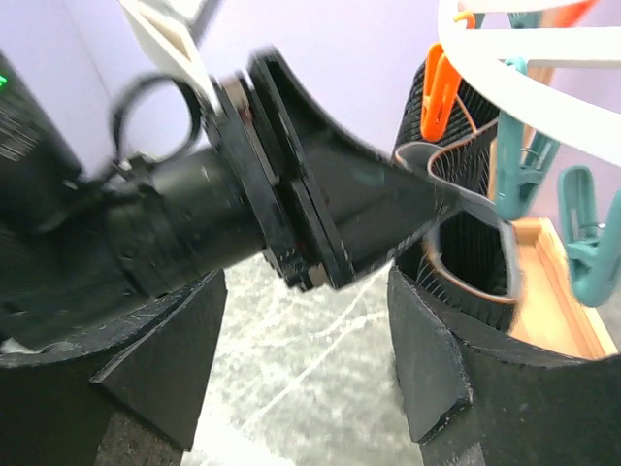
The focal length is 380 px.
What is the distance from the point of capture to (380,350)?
0.54 meters

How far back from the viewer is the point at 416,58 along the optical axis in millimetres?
562

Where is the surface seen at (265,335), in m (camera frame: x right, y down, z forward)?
(-0.080, 0.158, 0.577)

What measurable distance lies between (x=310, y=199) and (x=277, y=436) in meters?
0.42

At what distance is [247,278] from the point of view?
660 millimetres

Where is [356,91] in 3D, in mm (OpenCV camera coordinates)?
(65, -234, 640)

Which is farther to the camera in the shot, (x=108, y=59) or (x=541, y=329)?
(x=108, y=59)

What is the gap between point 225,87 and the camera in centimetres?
14.6

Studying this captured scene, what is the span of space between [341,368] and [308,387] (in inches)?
2.07

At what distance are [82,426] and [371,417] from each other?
0.48 m

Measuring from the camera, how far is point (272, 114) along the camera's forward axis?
149mm

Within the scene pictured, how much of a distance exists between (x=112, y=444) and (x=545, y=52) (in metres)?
0.19

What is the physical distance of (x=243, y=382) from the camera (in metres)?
0.53

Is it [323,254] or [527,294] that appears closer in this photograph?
[323,254]

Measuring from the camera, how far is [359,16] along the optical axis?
55.8cm

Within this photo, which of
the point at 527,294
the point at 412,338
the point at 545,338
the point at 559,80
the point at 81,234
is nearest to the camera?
the point at 412,338

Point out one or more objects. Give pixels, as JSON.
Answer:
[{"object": "underwear", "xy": [471, 267]}]

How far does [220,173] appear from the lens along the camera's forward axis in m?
0.15
